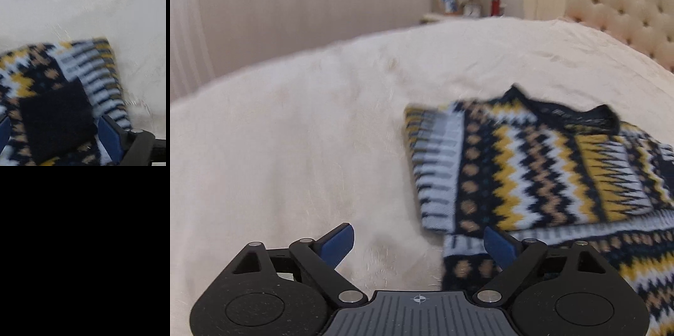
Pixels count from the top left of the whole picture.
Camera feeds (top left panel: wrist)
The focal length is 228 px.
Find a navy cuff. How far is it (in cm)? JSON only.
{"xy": [58, 117], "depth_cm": 20.1}
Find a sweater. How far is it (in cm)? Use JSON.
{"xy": [39, 81], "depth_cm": 23.3}
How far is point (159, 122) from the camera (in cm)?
16.8
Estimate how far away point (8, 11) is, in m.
0.378
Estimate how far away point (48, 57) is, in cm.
25.0
